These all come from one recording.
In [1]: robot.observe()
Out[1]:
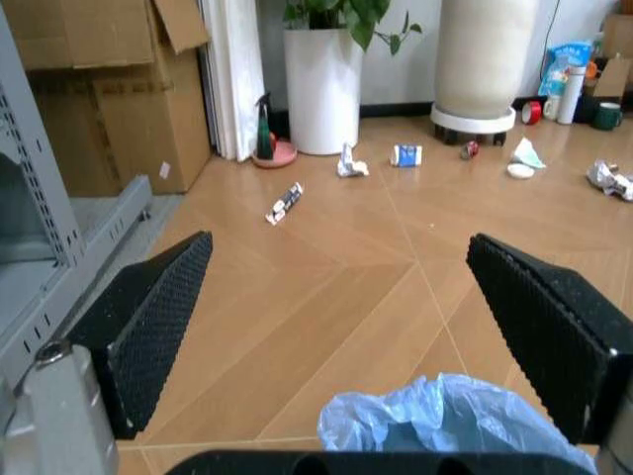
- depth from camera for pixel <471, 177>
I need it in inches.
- 49.9 in
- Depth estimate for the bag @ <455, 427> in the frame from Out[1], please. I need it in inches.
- 11.3 in
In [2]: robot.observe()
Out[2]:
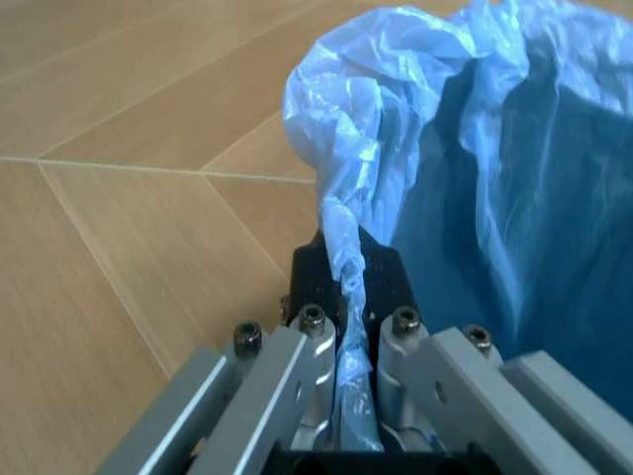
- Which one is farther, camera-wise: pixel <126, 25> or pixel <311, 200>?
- pixel <126, 25>
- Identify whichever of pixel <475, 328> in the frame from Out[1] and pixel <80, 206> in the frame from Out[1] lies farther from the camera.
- pixel <80, 206> in the frame from Out[1]
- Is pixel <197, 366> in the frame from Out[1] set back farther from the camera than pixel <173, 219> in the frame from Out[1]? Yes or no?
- no
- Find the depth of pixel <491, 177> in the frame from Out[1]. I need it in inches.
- 49.6 in
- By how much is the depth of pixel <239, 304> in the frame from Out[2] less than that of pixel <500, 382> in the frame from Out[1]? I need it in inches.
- 10.1 in
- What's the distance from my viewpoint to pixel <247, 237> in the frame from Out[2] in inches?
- 14.7 in
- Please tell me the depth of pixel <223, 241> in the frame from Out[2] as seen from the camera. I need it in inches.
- 14.4 in
